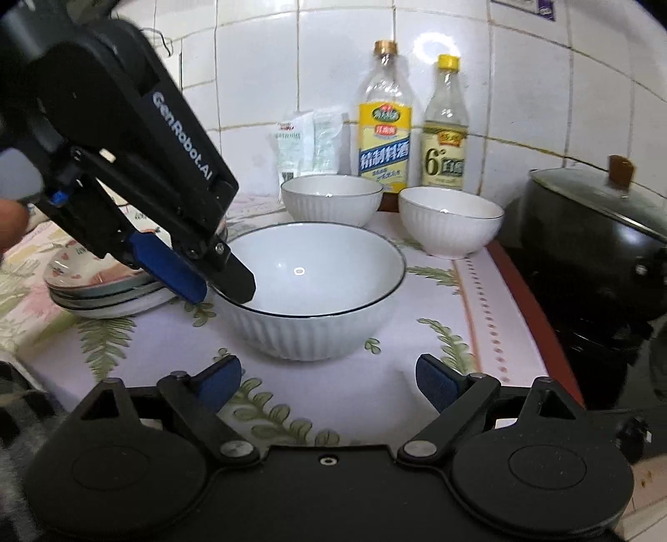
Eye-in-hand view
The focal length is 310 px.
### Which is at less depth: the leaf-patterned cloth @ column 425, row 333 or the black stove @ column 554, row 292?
leaf-patterned cloth

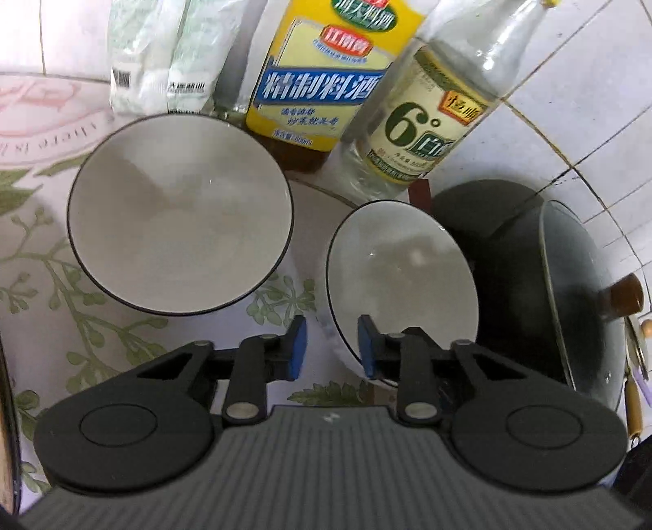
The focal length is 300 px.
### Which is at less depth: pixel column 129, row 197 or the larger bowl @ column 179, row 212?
pixel column 129, row 197

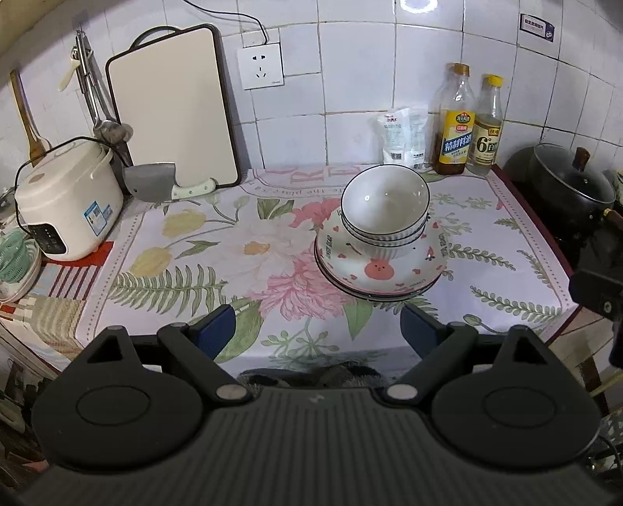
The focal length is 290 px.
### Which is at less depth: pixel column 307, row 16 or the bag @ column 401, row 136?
pixel column 307, row 16

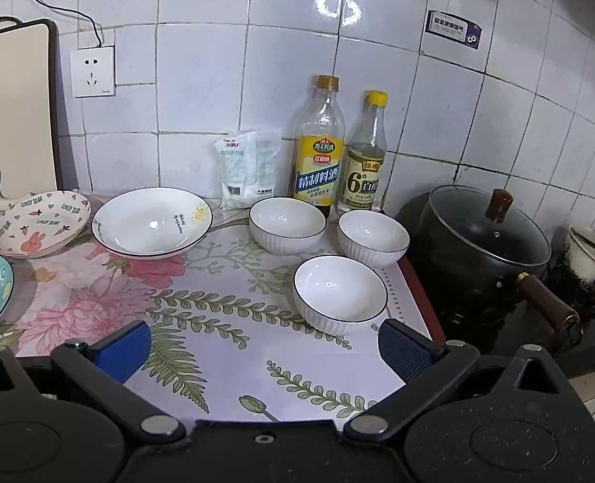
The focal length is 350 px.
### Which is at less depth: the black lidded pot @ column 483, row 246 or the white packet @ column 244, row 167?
black lidded pot

